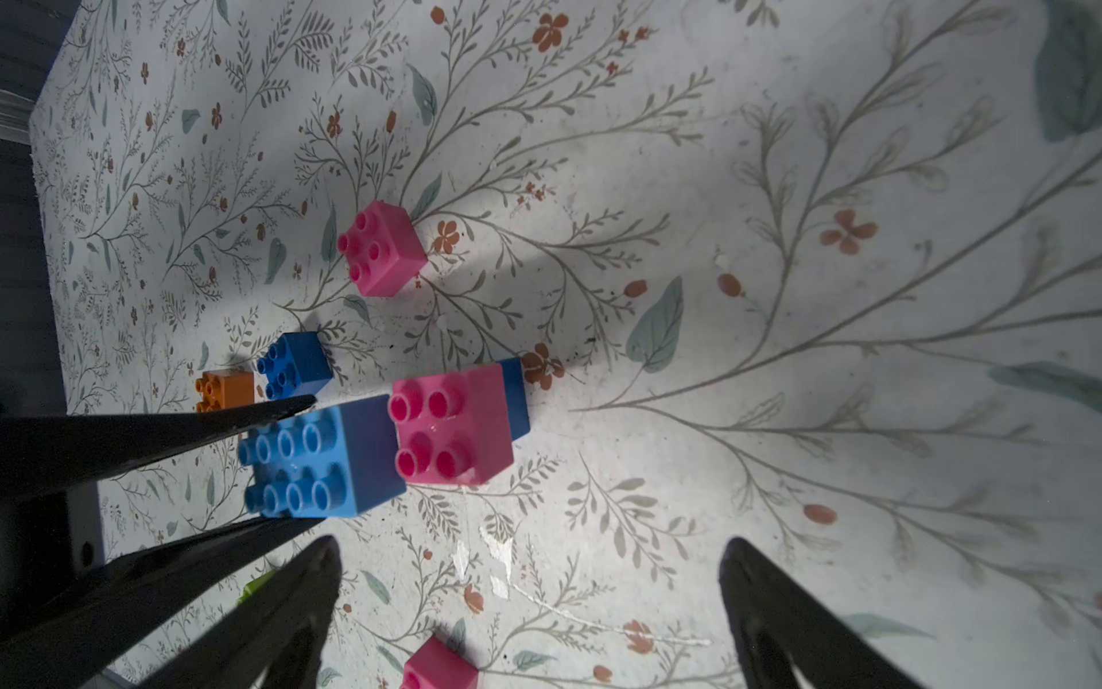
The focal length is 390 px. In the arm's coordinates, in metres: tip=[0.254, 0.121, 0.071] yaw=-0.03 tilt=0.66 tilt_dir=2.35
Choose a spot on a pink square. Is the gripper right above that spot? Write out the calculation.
Pink square: at (438, 668)
Spot straight below the gripper: (617, 473)
Error right in the picture: about -0.086 m
Error up in the picture: about -0.104 m
Picture right, in the arm's axes = (cos(yaw), sin(yaw)) = (cos(-0.03), sin(-0.03)) = (1.000, -0.030)
Picture up, in the arm's axes = (-sin(yaw), cos(yaw)) = (0.030, 1.000)
Move = error right * picture right + error up * picture up = -0.086 * (1.000, -0.030) + (-0.104) * (0.030, 1.000) = (-0.089, -0.101) m
Target = tip + move = (0.254, 0.121) + (-0.089, -0.101) = (0.165, 0.020) m
Length of the move = sqrt((-0.089)^2 + (-0.101)^2) = 0.135 m
Lined up (within 0.02 m)? 0.135 >= 0.02, so no
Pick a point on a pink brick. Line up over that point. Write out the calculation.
Pink brick: at (380, 245)
Spot straight below the gripper: (617, 473)
Error right in the picture: about -0.103 m
Error up in the picture: about 0.087 m
Picture right, in the arm's axes = (cos(yaw), sin(yaw)) = (cos(-0.03), sin(-0.03)) = (1.000, -0.030)
Picture up, in the arm's axes = (-sin(yaw), cos(yaw)) = (0.030, 1.000)
Move = error right * picture right + error up * picture up = -0.103 * (1.000, -0.030) + 0.087 * (0.030, 1.000) = (-0.100, 0.090) m
Target = tip + move = (0.254, 0.121) + (-0.100, 0.090) = (0.154, 0.211) m
Length of the move = sqrt((-0.100)^2 + 0.090^2) = 0.135 m
Lined up before moving (within 0.02 m)? 0.135 >= 0.02, so no
